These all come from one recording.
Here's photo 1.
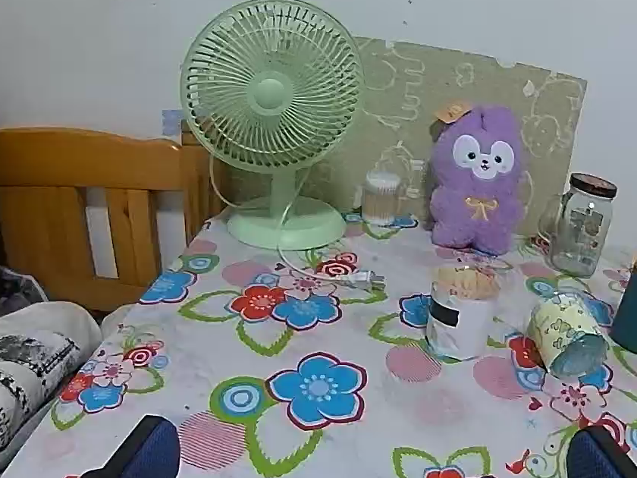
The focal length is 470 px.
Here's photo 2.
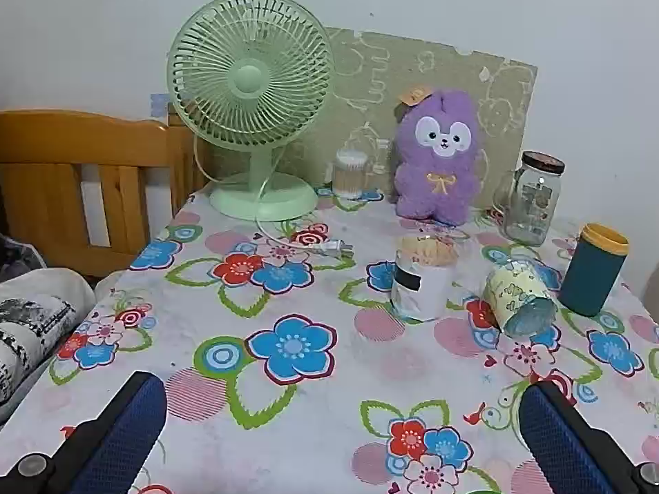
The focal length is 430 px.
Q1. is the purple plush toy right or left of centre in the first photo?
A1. Right.

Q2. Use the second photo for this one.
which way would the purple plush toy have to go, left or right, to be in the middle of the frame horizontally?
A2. Left.

